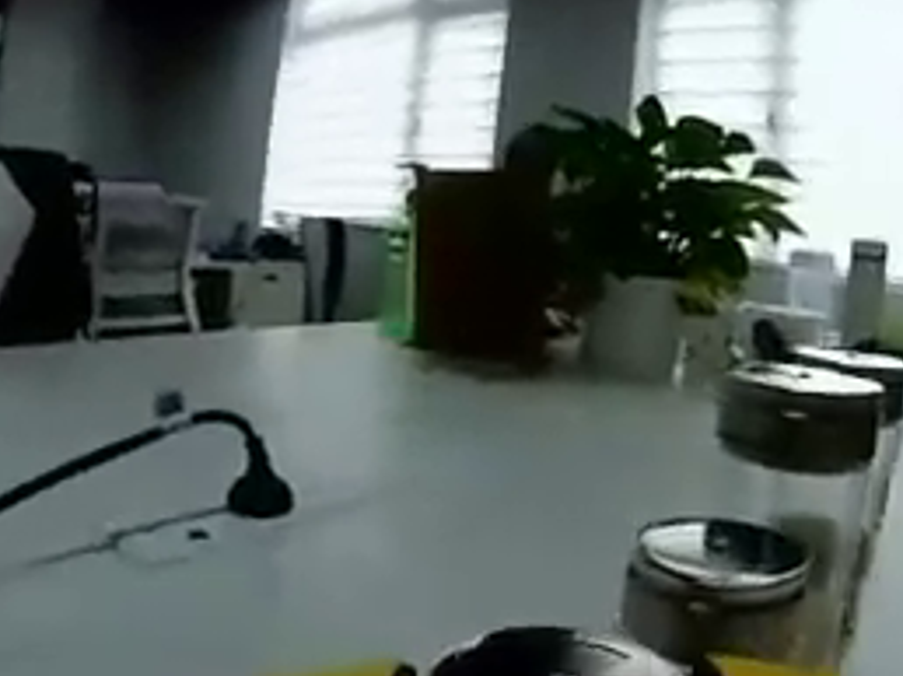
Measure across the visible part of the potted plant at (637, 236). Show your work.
True span: about 30.6 cm
Edge pixels: (558, 262), (782, 191)
Apparent span = sqrt((782 - 558)^2 + (262 - 191)^2) = 235 px
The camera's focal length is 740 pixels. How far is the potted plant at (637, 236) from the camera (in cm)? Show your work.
Distance = focal length * true span / apparent span = 740 * 30.6 / 235 = 96.4 cm
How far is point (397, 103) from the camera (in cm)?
350.0
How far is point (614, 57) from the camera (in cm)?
279.0
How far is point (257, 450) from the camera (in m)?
0.37
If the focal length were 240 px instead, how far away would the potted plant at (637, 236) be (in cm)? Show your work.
Distance = focal length * true span / apparent span = 240 * 30.6 / 235 = 31.3 cm
